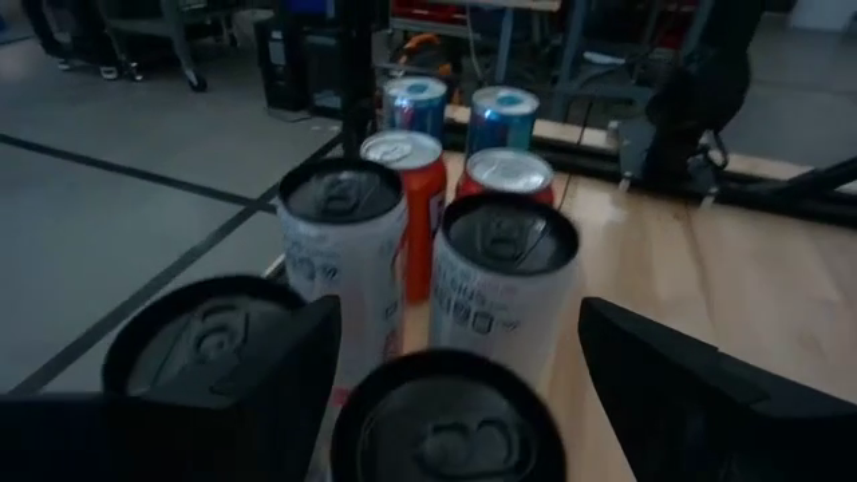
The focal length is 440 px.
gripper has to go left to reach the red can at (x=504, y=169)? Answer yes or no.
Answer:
No.
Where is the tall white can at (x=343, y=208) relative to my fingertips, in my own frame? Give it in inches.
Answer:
From the current fingertip position, the tall white can at (x=343, y=208) is reached by moving 1.8 inches left, 0.4 inches up and 2.9 inches forward.
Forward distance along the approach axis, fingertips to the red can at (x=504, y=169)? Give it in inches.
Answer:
Ignoring sideways offset, the red can at (x=504, y=169) is ahead of the fingertips along the tool axis by 7.0 inches.
